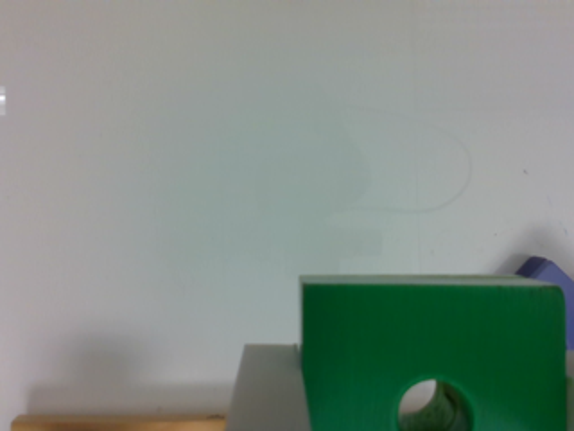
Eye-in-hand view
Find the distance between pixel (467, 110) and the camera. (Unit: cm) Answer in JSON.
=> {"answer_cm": 37.4}
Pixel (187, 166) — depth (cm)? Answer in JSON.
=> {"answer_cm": 37.3}
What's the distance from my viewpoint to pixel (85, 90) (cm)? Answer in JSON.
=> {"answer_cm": 37.0}
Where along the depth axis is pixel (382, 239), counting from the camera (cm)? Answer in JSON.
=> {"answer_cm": 37.6}
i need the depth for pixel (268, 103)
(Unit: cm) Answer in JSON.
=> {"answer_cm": 37.2}
